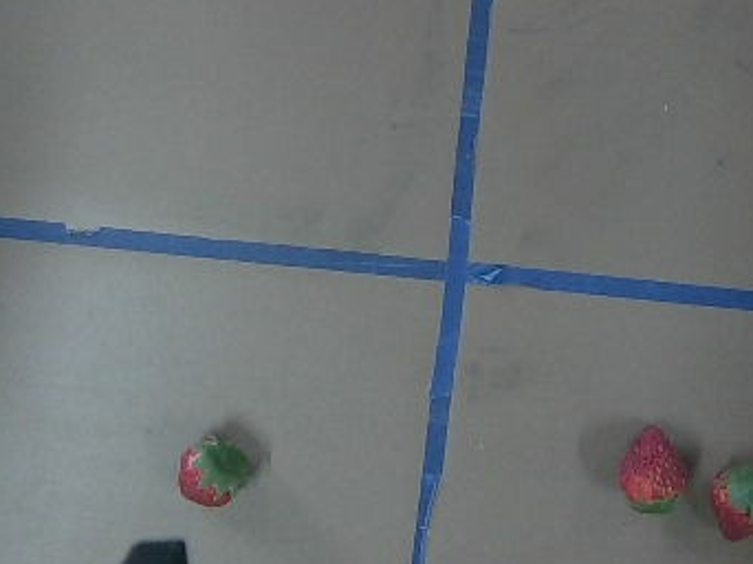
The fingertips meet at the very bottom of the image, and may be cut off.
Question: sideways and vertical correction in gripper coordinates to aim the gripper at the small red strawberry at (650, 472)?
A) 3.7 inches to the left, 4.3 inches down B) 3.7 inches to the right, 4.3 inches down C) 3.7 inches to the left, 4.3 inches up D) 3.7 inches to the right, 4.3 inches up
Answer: B

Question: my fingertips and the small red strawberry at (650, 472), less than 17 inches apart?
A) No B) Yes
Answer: B

